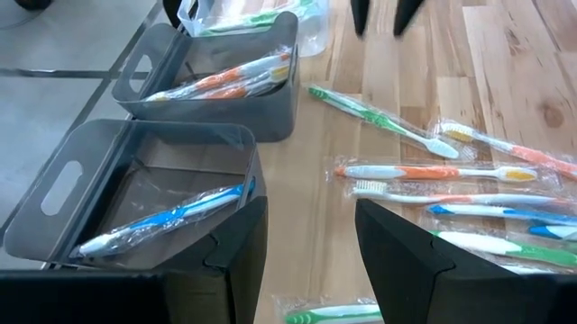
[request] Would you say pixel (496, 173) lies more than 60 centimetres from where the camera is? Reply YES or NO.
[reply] NO
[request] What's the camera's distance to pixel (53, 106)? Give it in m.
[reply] 1.881 metres
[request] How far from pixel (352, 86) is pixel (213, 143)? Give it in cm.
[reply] 18.9 centimetres
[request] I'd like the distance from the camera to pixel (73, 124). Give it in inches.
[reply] 68.9 inches
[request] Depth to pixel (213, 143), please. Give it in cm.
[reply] 35.0 centimetres
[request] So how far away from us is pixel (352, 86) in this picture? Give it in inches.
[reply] 14.6 inches
